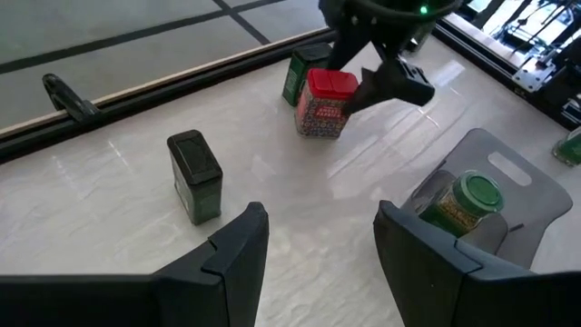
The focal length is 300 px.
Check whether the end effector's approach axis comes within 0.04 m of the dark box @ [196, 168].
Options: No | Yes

No

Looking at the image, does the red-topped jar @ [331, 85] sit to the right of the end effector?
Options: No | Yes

Yes

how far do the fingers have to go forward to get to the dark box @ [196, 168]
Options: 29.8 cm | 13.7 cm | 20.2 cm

13.7 cm

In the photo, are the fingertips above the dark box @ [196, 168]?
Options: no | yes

no

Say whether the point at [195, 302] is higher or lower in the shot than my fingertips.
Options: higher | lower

lower

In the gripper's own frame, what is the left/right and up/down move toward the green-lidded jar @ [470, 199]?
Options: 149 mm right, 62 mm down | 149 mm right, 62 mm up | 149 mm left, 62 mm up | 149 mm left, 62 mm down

149 mm right, 62 mm down

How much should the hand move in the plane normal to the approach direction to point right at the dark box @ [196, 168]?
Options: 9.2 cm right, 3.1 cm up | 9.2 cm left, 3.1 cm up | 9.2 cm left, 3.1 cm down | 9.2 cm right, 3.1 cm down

9.2 cm left, 3.1 cm down

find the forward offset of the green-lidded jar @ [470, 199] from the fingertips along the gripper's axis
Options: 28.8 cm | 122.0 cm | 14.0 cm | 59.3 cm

14.0 cm

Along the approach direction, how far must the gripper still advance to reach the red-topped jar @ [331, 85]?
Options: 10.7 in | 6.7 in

10.7 in

